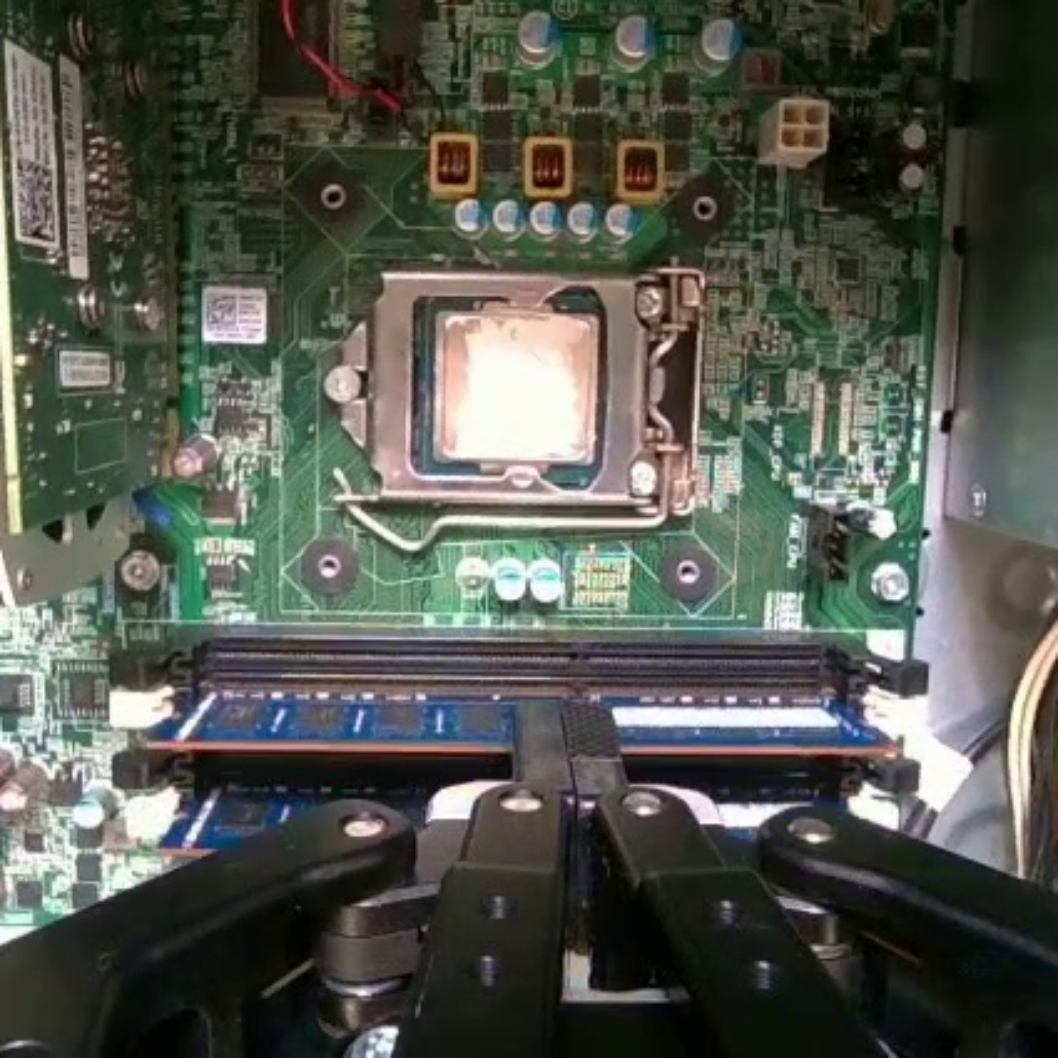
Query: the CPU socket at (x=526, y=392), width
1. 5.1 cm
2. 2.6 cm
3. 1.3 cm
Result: 1. 5.1 cm
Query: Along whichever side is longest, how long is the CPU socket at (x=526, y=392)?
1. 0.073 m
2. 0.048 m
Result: 1. 0.073 m
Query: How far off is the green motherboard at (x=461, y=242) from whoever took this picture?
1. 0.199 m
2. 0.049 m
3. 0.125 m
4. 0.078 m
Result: 1. 0.199 m
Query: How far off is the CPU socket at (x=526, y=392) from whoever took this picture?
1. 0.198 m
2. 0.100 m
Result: 1. 0.198 m
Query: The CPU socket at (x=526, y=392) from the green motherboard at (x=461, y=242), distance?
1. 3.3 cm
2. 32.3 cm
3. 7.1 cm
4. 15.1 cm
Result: 1. 3.3 cm
